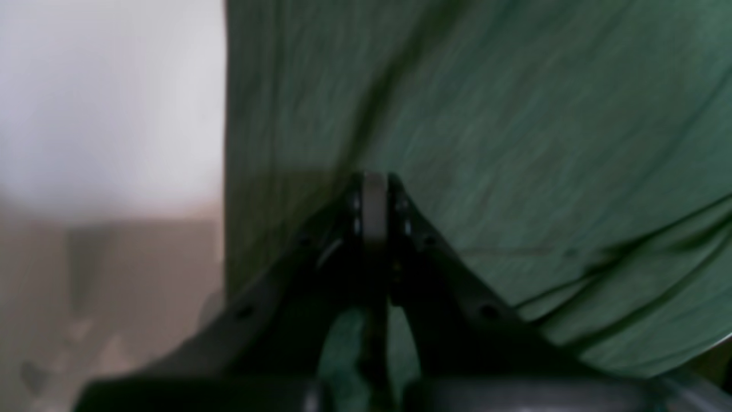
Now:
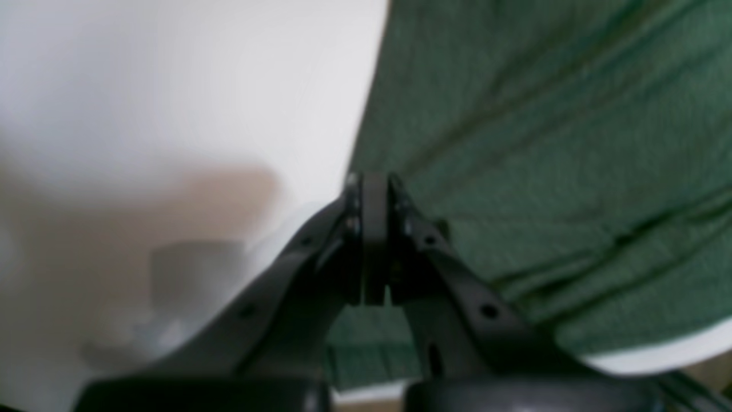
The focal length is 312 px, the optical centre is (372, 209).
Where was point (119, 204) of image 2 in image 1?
out of view
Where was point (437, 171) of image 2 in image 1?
[405, 162]
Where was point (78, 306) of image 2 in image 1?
out of view
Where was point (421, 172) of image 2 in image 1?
[384, 164]
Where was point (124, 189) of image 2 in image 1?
out of view
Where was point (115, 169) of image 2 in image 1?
out of view
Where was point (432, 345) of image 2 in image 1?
on the gripper
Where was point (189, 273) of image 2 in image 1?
[40, 331]
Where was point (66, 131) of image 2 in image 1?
out of view
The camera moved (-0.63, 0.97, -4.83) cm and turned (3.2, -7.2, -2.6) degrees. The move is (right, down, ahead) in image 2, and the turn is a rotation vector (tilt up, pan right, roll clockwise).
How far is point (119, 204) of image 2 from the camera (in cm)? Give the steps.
Same point in image 1: out of view, so can't triangulate
Estimated depth: about 15.8 cm
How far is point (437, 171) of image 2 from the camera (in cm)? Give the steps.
Same point in image 1: (405, 162)
Lens distortion: small
Without the rotation = (405, 162) rotated by (-3.2, 7.2, 2.6) degrees = (447, 181)
Parallax in x = 447 - 437 = 10 px
Pixels from centre = 447 - 372 = 75 px
Depth = (focal length * move right - pixels from centre * move ahead) / parallax = (312 * (-0.63) - 75 * (-4.83)) / 10 = (-196.56 - (-362.25)) / 10 = 165.69 / 10 = 16.6 cm
